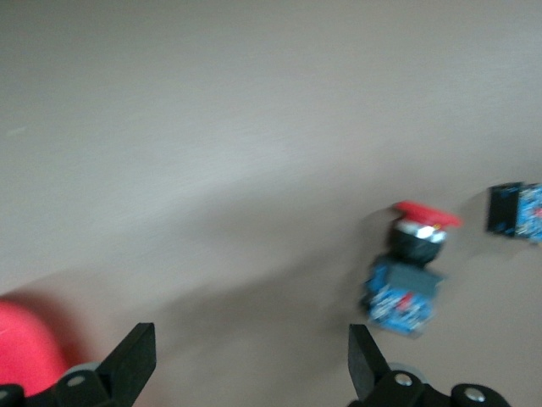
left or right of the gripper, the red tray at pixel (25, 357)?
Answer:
It's left for the red tray at pixel (25, 357).
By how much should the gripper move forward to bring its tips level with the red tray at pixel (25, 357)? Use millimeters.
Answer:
The red tray at pixel (25, 357): 18 millimetres.
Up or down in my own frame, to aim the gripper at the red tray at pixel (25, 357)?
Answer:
It's down.
